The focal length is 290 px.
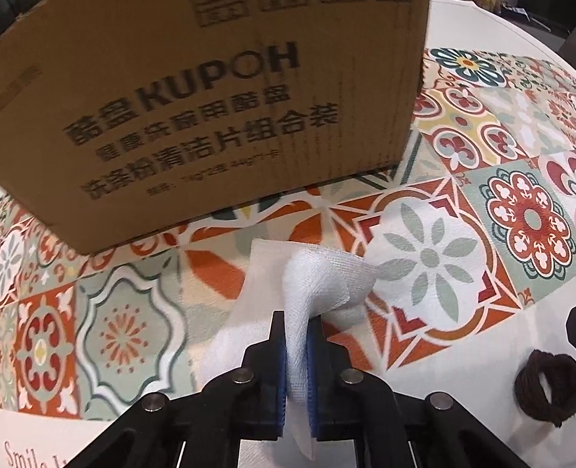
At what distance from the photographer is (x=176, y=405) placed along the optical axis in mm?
63

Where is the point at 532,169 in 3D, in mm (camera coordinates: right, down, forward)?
(193, -55, 166)

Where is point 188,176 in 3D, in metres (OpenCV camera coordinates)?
(-0.051, -0.030, 0.141)

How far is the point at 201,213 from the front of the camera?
0.170m

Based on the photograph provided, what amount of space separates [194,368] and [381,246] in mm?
120

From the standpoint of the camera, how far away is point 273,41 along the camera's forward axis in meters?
0.090

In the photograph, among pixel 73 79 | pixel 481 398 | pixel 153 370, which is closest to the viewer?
pixel 73 79

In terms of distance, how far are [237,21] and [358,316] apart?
0.453ft

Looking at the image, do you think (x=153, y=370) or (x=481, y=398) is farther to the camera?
(x=153, y=370)

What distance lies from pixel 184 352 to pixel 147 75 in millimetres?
132

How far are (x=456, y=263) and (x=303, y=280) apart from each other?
94 mm

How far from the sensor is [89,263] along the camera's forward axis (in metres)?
0.176

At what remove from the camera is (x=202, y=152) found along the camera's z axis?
130mm

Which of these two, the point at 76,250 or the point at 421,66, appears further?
the point at 76,250

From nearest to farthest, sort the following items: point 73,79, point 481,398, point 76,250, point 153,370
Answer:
1. point 73,79
2. point 481,398
3. point 153,370
4. point 76,250

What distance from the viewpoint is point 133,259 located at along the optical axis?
172mm

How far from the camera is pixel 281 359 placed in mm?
84

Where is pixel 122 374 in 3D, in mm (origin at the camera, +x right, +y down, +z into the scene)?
(-97, 80, 134)

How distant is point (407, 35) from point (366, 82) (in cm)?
3.0

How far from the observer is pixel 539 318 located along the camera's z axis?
0.378 ft

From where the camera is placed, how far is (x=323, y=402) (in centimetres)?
6.4

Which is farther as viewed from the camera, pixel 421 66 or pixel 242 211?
pixel 242 211

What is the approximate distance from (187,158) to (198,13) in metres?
0.071
